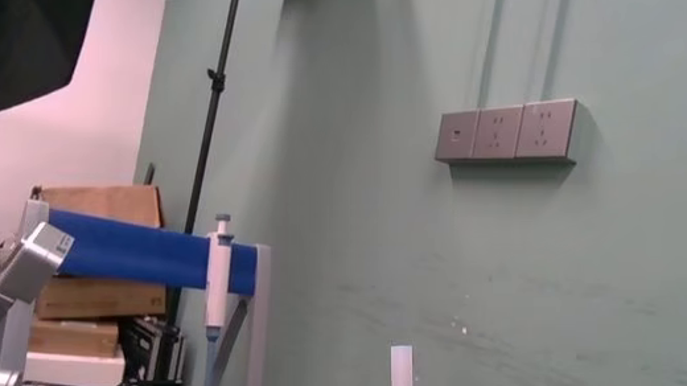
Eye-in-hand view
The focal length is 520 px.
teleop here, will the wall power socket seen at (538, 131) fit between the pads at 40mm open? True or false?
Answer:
False.
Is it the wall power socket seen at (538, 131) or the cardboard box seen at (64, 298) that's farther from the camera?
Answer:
The cardboard box.
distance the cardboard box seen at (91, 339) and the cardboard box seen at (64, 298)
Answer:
168mm.
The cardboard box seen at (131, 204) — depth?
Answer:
1713mm.
